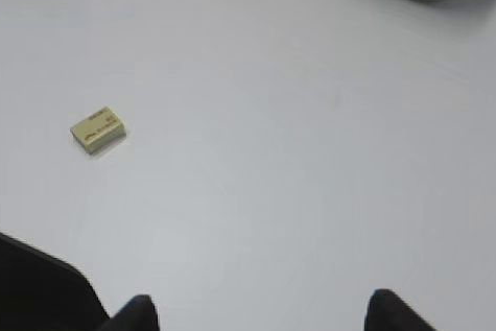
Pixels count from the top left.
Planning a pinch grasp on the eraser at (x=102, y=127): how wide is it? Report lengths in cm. 3.2 centimetres
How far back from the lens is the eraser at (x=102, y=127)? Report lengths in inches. 14.5 inches
